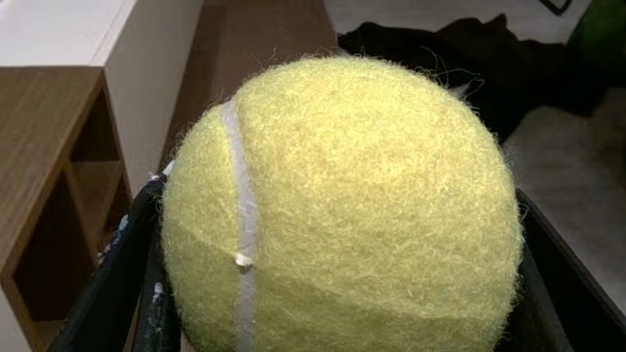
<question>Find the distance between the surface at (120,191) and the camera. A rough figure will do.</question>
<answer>Around 0.8 meters</answer>
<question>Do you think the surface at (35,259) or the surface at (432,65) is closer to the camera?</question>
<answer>The surface at (35,259)</answer>
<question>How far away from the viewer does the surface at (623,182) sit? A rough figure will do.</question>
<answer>Around 1.2 meters</answer>
